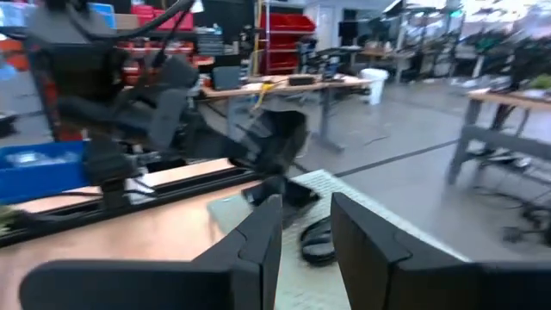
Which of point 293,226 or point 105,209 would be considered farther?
point 105,209

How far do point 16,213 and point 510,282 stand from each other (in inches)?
28.74

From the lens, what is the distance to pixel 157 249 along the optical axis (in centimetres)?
54.2

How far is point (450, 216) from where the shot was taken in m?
2.069

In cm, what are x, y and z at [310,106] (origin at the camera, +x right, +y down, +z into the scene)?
(56.9, -87.0, 473.8)

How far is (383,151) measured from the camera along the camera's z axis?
10.431 feet

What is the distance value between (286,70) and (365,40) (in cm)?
187.8

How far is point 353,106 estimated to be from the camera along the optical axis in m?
4.893

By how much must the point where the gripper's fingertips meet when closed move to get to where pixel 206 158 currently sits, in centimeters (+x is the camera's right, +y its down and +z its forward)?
(-9.3, -1.8, 21.5)

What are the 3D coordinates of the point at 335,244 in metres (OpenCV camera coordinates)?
(0.020, 0.030, 0.096)

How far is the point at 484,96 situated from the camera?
7.022 ft

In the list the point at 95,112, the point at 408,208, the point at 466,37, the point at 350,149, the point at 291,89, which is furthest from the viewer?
the point at 466,37

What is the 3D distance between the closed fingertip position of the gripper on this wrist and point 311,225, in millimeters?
258

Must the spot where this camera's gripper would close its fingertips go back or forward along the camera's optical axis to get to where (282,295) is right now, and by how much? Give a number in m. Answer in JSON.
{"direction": "forward", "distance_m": 0.174}

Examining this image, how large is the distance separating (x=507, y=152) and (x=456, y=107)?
3037 mm

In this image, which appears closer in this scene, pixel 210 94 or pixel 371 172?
pixel 210 94

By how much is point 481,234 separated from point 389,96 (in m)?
4.279

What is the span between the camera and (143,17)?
76.58 inches

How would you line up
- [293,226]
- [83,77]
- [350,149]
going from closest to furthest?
[83,77] → [293,226] → [350,149]

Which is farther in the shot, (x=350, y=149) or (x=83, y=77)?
(x=350, y=149)

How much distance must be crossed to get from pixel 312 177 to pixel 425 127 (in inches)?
161.10

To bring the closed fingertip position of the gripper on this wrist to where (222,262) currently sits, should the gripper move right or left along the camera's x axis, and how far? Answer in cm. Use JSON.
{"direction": "left", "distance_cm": 2.2}

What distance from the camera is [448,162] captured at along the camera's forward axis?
116.02 inches

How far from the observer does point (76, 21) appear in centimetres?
24.7

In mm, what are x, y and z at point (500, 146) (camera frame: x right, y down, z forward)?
(1759, -85, 2163)

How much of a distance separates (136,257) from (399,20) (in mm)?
6604

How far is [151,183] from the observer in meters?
0.747
